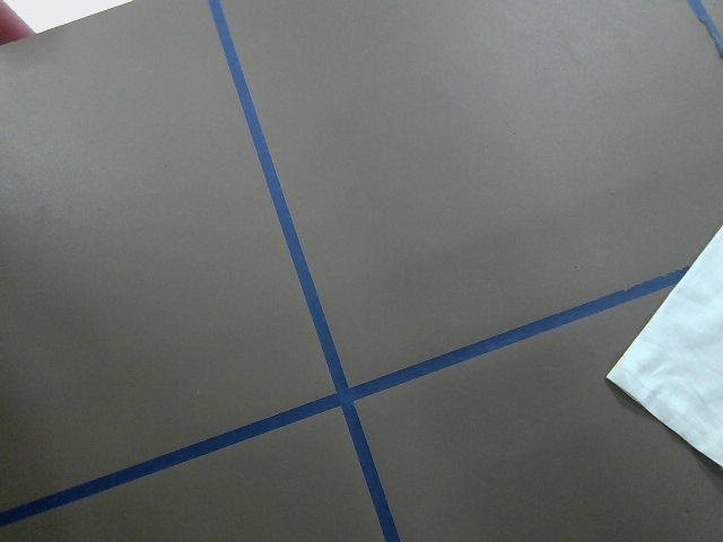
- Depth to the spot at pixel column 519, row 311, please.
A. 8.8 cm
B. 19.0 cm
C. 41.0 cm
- C.
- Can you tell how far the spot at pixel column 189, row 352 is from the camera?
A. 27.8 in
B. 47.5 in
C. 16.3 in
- C.
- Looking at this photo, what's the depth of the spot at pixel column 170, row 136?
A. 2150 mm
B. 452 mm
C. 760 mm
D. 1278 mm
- B.
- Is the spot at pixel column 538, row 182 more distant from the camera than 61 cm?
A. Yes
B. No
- B.
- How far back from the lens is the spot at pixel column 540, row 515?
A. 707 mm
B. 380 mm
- B.
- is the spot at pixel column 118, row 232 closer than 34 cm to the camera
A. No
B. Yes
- A.
